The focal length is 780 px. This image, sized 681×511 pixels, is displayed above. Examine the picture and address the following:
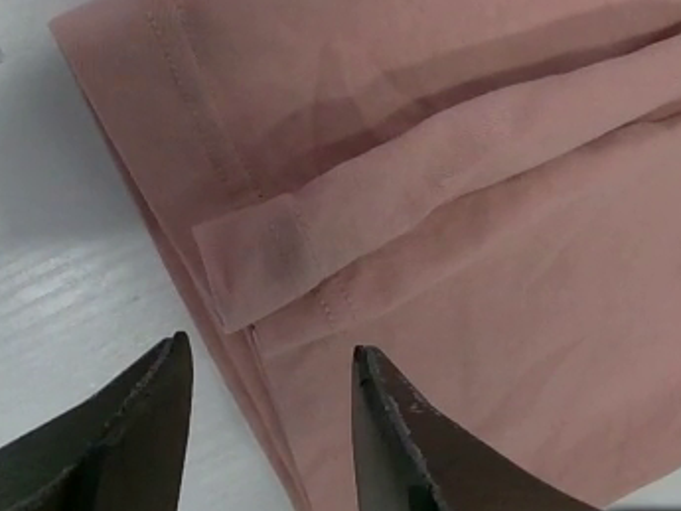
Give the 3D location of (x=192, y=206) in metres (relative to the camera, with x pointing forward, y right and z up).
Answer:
(0.192, -0.037, 0.012)

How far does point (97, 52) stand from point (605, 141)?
5.44 inches

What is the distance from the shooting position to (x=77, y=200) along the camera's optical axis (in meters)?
0.187

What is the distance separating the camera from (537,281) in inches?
9.60

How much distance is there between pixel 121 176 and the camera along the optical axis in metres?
0.189

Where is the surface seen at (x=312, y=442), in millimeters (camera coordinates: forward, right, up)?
(235, -9, -57)

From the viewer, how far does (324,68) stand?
19.6 cm

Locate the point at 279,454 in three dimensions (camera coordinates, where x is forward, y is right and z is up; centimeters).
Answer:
(23.4, -1.9, -6.1)

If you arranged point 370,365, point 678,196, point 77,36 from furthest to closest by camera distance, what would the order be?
point 678,196, point 77,36, point 370,365

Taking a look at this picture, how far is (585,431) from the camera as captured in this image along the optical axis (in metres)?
0.276

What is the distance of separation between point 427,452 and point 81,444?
41 millimetres

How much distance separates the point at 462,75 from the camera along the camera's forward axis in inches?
8.23

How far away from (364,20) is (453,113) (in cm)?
3.2

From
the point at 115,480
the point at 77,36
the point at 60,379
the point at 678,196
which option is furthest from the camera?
the point at 678,196

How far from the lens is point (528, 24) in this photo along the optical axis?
8.30 inches

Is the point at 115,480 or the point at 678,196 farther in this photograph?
the point at 678,196

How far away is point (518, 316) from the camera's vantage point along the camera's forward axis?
0.808 feet

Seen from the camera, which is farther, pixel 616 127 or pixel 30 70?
pixel 616 127

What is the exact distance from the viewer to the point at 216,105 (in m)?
0.188

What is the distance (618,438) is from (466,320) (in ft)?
0.290

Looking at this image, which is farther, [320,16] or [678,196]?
[678,196]

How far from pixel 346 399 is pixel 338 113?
0.086m

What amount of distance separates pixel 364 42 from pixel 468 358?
0.346ft
